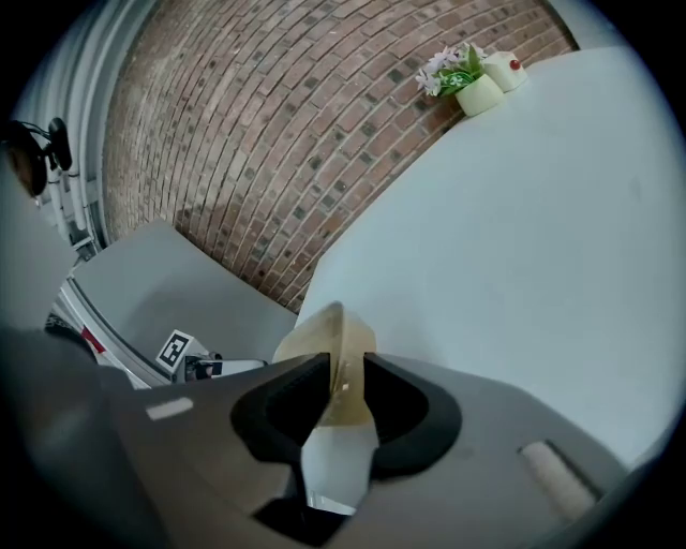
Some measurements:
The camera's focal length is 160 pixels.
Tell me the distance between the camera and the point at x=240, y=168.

The picture puts the point at x=240, y=168 at a depth of 43.7 centimeters.

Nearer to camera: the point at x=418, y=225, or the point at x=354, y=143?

From the camera's viewpoint, the closer of the point at x=418, y=225 and the point at x=354, y=143 is the point at x=418, y=225.

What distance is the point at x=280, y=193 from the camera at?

From where the picture was taken, the point at x=280, y=193 is about 48.9 centimeters away.

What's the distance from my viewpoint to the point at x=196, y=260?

The picture puts the point at x=196, y=260 at a depth of 52.6 centimeters.

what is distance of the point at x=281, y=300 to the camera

Measured from the camera, the point at x=281, y=300 is 78.8 centimeters away.

